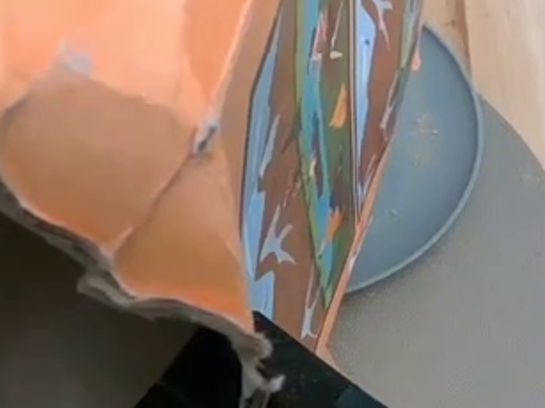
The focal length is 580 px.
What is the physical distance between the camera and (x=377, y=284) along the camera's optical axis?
355mm

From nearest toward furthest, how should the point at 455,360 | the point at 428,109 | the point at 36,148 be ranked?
the point at 36,148, the point at 455,360, the point at 428,109

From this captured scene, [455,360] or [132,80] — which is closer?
[132,80]

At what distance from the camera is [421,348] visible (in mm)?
337

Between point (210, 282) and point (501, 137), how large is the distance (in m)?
0.374

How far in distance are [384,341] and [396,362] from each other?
0.044ft

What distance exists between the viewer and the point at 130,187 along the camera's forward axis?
6.9 centimetres

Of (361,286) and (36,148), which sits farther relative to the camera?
(361,286)

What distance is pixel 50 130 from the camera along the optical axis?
0.065 meters

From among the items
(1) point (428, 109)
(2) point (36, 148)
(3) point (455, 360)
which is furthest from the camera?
(1) point (428, 109)

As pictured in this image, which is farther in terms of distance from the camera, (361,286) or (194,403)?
(361,286)

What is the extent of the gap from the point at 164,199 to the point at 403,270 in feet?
1.003

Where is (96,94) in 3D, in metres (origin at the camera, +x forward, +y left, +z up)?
(0.069, 0.022, 0.013)

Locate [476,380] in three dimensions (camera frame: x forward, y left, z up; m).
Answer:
(0.329, -0.110, -0.097)

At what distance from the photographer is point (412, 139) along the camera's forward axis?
0.402 m

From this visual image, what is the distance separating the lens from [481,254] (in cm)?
36.7

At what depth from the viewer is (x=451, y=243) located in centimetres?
37.0

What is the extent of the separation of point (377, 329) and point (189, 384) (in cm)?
28.2

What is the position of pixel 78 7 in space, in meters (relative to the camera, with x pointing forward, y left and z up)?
(0.073, 0.025, 0.026)

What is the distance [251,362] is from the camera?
3.18 inches

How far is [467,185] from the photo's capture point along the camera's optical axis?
37.7cm

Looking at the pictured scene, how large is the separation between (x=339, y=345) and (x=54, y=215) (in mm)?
292

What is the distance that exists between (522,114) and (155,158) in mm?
397
